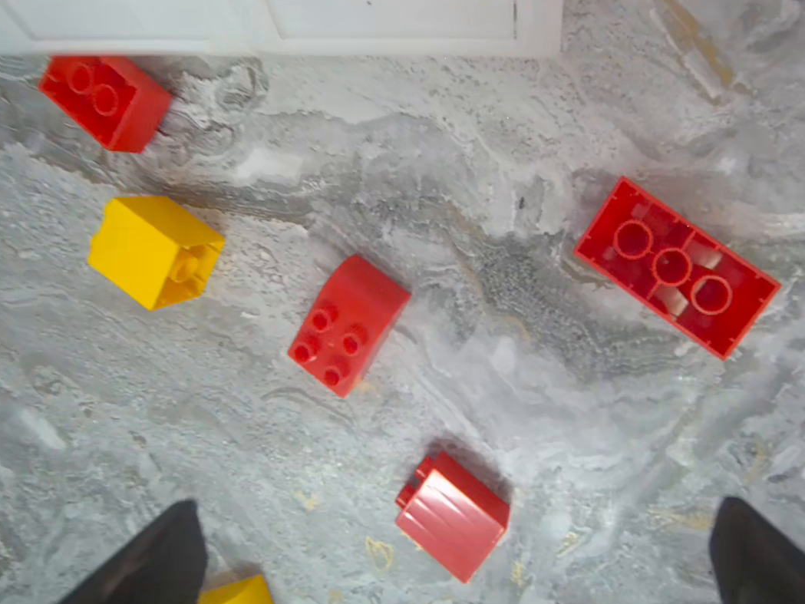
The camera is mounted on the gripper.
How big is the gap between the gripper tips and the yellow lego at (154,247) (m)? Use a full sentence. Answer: From the fingertips, the distance to the yellow lego at (154,247) comes to 0.186 metres.
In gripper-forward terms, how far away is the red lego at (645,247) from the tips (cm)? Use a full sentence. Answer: The remaining forward travel before the fingers are even with the red lego at (645,247) is 10.4 centimetres.
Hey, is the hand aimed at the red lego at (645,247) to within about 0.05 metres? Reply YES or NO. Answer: NO
